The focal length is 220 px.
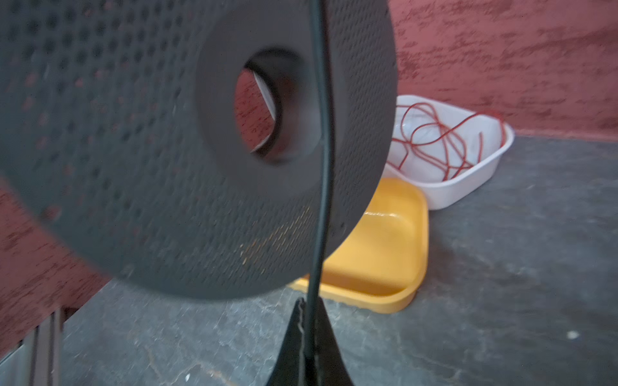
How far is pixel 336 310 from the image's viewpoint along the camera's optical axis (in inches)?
11.00

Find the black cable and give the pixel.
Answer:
(329, 160)

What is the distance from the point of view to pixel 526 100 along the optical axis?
0.350 metres

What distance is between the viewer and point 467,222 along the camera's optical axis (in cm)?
29.7

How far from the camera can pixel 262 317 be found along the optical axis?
0.307m

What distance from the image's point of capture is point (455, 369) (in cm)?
20.8

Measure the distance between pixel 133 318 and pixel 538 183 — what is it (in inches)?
26.36

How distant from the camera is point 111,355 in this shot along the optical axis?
1.149 ft

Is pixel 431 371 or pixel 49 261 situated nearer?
pixel 431 371

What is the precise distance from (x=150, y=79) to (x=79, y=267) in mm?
675

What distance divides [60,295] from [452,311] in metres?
0.745

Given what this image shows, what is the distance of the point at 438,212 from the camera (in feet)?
1.052

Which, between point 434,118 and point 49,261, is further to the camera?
point 49,261

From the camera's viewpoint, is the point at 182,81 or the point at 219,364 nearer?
the point at 182,81

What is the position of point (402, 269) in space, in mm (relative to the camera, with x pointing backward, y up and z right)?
(-282, -99, 126)

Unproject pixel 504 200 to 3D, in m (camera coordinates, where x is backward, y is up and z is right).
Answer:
(-0.299, -0.017, 0.275)

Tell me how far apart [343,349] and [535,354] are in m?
0.176

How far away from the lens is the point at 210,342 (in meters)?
0.309
